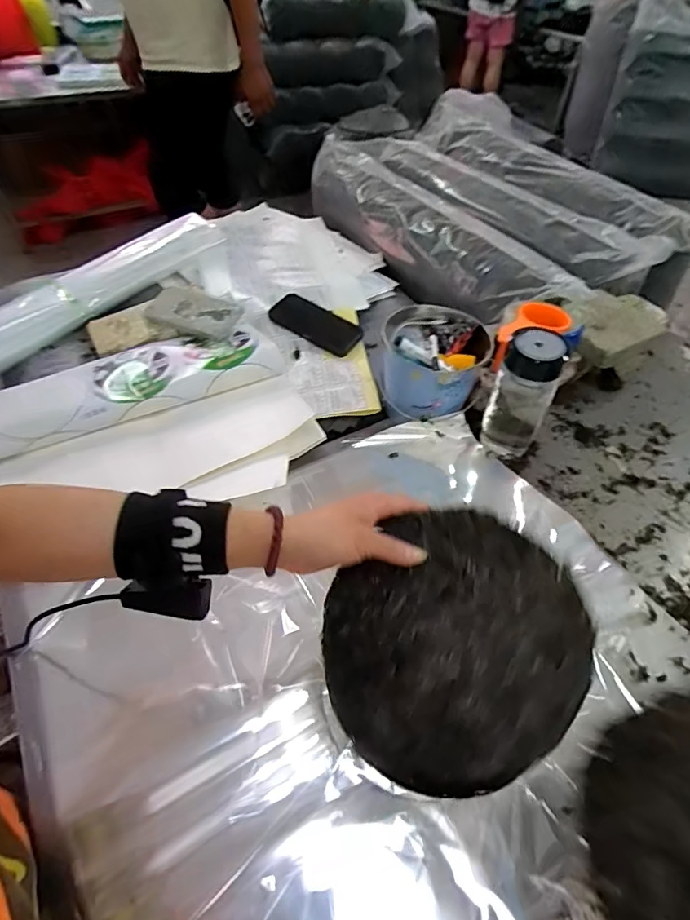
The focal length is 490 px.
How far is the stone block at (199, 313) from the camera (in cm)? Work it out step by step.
Edge pixels: (152, 299), (237, 328)
True size parallel to the image plane ≈ 15.3 cm
Size in the image = √((237 - 152)² + (328 - 299)²) = 90 px
Depth = focal length · true size / size in the image = 490 · 15.3 / 90 = 83.3 cm
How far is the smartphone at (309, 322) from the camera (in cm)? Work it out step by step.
Edge pixels: (275, 304), (356, 345)
True size parallel to the image plane ≈ 16.3 cm
Size in the image = √((356 - 275)² + (345 - 304)²) = 91 px
Depth = focal length · true size / size in the image = 490 · 16.3 / 91 = 87.8 cm
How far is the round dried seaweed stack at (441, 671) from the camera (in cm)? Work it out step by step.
Edge pixels: (457, 508), (457, 798)
True size parallel to the image plane ≈ 22.9 cm
Size in the image = 798 - 508 = 290 px
Depth = focal length · true size / size in the image = 490 · 22.9 / 290 = 38.7 cm
